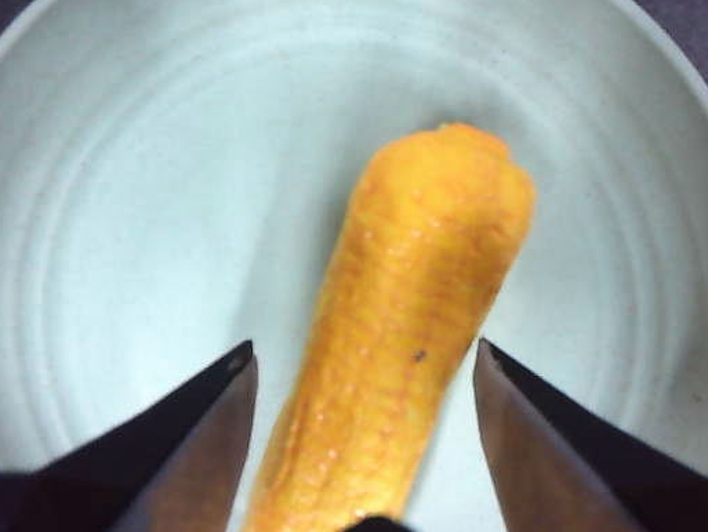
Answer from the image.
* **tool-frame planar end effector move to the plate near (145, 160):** Left: 57mm, up: 32mm
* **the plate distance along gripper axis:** 43mm
